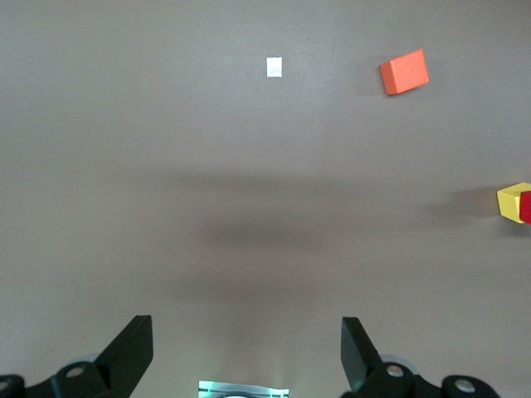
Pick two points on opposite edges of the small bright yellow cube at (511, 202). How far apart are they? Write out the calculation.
Physical size ≈ 5.8 cm
Opposite edges: (508, 217), (515, 185)
Apparent size = √((515 - 508)² + (217 - 185)²) = 33 px
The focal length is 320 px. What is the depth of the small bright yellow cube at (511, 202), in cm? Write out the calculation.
Distance from the camera = focal length · physical size / apparent size = 320 · 5.8 / 33 = 56.2 cm
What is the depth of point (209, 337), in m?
0.663
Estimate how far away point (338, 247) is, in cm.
60.4
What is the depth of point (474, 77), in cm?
51.9
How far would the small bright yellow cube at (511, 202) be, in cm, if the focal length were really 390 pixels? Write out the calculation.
Distance from the camera = focal length · physical size / apparent size = 390 · 5.8 / 33 = 68.5 cm
